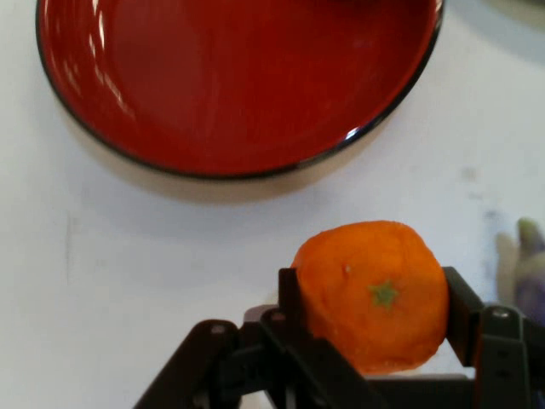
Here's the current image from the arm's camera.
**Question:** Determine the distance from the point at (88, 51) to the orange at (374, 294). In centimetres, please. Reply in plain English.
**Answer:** I'd say 25.9 cm.

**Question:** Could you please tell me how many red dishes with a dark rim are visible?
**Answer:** Just one

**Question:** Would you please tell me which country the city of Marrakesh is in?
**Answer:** Morocco

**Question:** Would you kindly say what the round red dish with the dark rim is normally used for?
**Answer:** Holding or serving food

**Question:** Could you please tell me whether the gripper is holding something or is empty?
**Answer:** The gripper is holding a round orange fruit.

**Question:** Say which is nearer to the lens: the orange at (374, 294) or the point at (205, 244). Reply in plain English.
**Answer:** Looks like the orange at (374, 294).

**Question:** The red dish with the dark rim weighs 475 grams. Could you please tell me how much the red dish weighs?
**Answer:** The red dish weighs 475 grams.

